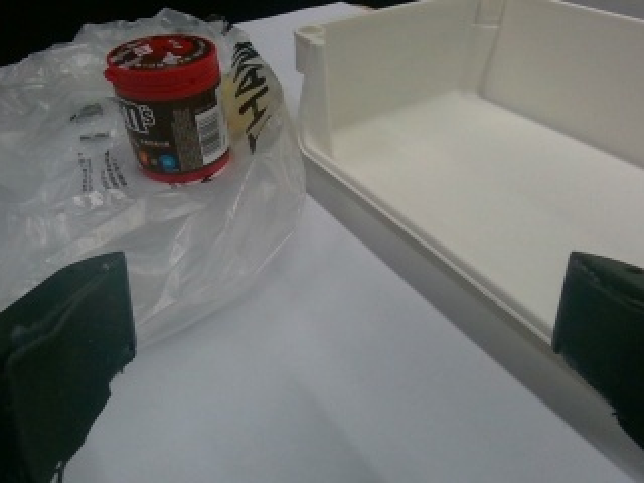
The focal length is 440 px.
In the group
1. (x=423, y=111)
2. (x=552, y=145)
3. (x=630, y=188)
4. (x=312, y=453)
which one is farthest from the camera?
(x=423, y=111)

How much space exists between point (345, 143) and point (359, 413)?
0.199m

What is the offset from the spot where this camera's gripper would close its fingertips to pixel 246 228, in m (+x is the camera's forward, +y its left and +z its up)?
(0.076, 0.037, 0.012)

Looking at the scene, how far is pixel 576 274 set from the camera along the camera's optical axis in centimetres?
8.3

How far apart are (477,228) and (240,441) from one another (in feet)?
0.567

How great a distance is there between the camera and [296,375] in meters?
0.185

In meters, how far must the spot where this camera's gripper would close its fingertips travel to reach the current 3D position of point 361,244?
0.129

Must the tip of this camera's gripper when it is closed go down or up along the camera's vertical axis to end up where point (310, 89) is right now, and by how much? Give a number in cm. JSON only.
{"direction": "up", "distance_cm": 9.7}

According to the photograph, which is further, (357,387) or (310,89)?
(310,89)

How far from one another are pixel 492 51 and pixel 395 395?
29.9 centimetres

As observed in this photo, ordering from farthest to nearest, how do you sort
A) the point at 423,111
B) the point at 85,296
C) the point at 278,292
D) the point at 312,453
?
the point at 423,111 > the point at 278,292 > the point at 312,453 > the point at 85,296

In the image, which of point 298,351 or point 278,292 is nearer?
point 298,351

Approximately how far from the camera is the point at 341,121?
0.321 m

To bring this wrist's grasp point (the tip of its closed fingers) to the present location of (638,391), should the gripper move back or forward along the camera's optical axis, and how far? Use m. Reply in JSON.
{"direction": "back", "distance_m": 0.040}

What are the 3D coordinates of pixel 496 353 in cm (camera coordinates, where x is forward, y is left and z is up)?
(19.6, -7.7, -4.9)

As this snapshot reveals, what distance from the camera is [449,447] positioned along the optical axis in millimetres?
167

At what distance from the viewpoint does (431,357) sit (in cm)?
19.3

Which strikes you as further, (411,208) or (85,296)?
(411,208)

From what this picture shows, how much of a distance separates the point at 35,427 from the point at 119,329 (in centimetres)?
2.5

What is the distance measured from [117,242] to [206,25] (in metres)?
0.247

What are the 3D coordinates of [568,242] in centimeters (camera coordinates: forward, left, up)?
(24.9, -13.7, -0.1)

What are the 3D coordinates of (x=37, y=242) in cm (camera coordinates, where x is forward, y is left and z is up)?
(19.7, 13.2, -0.1)

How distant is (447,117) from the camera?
0.349 metres

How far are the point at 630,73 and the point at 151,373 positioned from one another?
0.336 m

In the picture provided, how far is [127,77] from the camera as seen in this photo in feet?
0.774

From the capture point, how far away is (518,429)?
6.84 inches

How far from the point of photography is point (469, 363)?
0.192 meters
